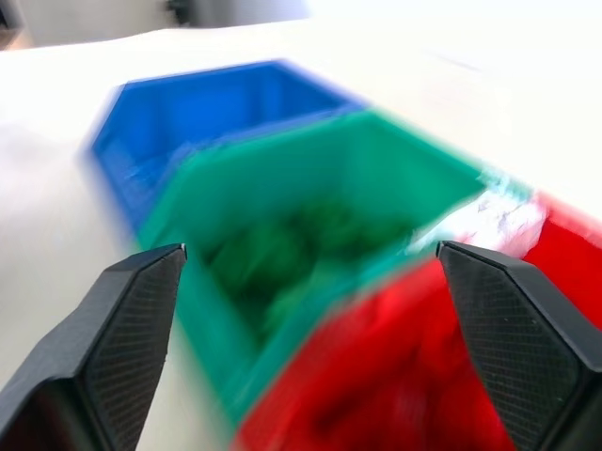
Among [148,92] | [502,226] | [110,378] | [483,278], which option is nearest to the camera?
[110,378]

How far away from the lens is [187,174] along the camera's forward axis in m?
0.195

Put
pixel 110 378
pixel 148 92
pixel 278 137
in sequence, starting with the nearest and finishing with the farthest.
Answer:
pixel 110 378 → pixel 278 137 → pixel 148 92

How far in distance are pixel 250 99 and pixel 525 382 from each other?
326 millimetres

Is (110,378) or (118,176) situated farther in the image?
(118,176)

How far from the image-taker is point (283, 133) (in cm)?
22.2

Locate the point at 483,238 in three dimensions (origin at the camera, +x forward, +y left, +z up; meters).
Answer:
(0.160, -0.081, -0.006)

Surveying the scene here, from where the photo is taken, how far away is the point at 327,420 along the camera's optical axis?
14.3 cm

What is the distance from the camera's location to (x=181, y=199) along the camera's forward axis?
0.648 feet

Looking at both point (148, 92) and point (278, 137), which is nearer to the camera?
point (278, 137)

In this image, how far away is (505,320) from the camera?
7.2 cm

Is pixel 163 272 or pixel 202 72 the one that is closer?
pixel 163 272

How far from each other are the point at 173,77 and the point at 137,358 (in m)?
0.281

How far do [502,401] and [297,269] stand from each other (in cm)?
14.4

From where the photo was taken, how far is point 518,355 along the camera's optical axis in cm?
6.8

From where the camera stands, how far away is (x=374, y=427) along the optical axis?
149mm

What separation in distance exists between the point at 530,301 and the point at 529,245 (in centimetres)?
13.5

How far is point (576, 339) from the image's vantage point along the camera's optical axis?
5.8 cm

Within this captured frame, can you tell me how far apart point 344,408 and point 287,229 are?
115mm

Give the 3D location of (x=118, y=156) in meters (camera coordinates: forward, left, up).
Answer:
(0.269, 0.129, 0.050)

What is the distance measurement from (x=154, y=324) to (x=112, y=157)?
0.226m

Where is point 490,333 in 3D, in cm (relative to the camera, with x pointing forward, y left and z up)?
(7.7, -4.1, -2.3)

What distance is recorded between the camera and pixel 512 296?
70 mm
